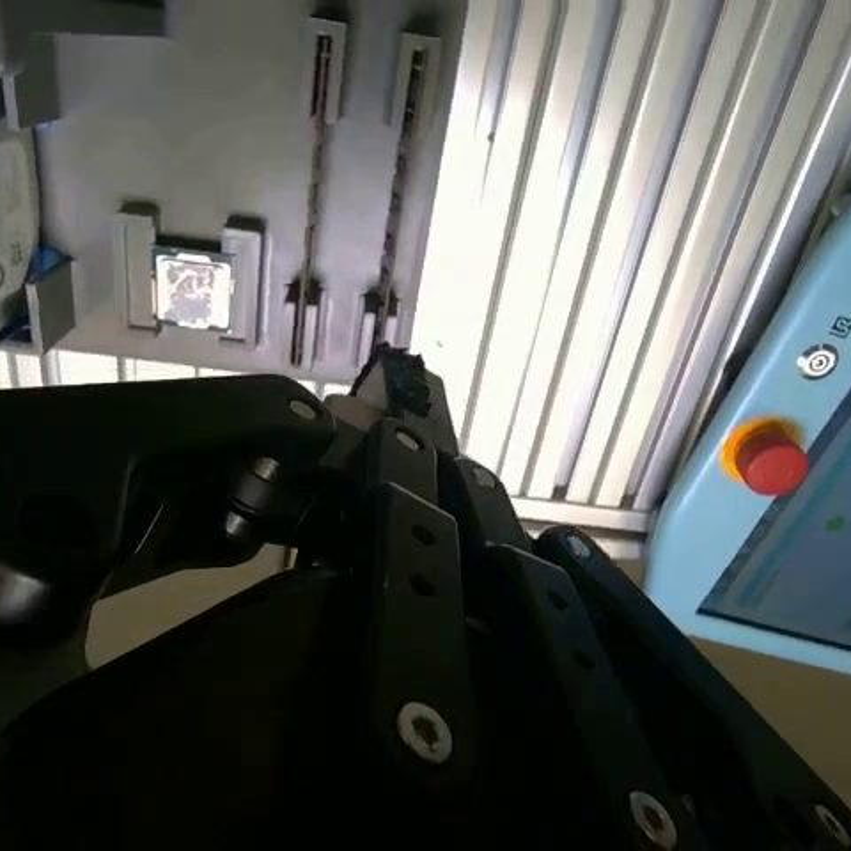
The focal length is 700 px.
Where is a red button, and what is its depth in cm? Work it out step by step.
Location: (770, 461)
Endpoints: (746, 439), (795, 488)
Size in the image = sqrt((795 - 746)^2 + (488 - 439)^2) = 69 px
Real size: about 3.1 cm
Distance = focal length * real size / size in the image = 700 * 3.1 / 69 = 31.4 cm
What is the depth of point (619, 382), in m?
0.359
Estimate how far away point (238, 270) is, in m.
0.315
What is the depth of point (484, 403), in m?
0.366
